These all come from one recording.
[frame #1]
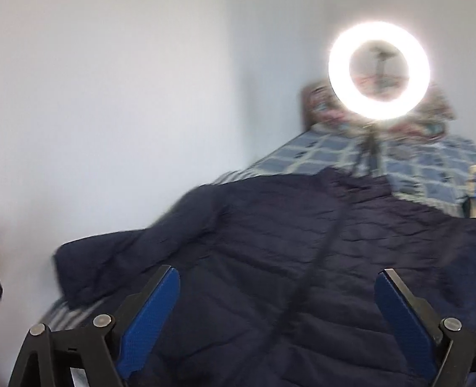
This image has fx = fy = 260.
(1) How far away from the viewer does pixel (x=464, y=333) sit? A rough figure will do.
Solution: 2 inches
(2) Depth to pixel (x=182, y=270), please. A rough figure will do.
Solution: 20 inches
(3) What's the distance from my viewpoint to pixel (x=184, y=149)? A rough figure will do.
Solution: 26 inches
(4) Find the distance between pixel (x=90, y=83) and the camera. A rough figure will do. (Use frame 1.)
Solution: 16 inches
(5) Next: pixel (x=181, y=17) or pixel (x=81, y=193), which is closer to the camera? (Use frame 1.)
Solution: pixel (x=81, y=193)
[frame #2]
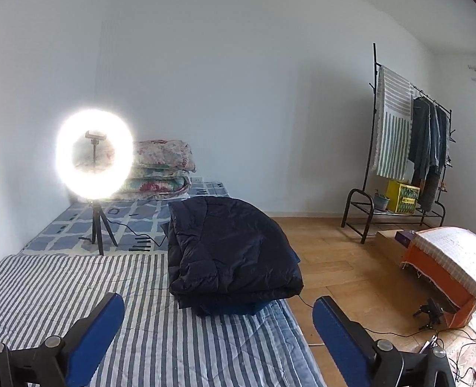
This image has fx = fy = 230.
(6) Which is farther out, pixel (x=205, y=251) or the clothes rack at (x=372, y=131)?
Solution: the clothes rack at (x=372, y=131)
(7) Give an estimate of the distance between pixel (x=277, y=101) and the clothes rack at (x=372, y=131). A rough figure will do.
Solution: 34 inches
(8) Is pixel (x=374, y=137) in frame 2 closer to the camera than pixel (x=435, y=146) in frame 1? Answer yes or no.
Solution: no
